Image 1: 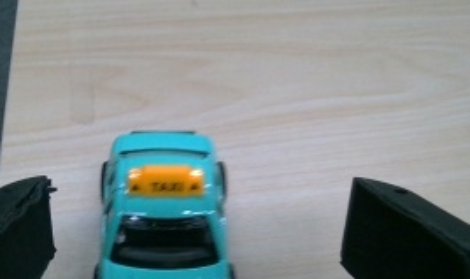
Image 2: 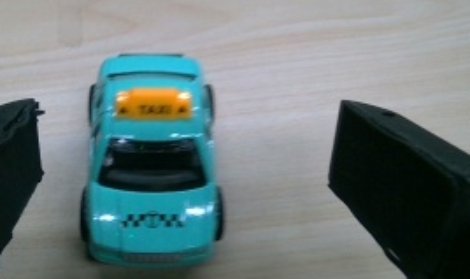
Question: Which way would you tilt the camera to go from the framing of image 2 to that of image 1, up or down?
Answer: up

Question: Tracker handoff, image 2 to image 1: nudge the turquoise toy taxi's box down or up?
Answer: down

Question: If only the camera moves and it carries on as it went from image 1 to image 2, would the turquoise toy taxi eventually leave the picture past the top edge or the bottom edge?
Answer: the top edge

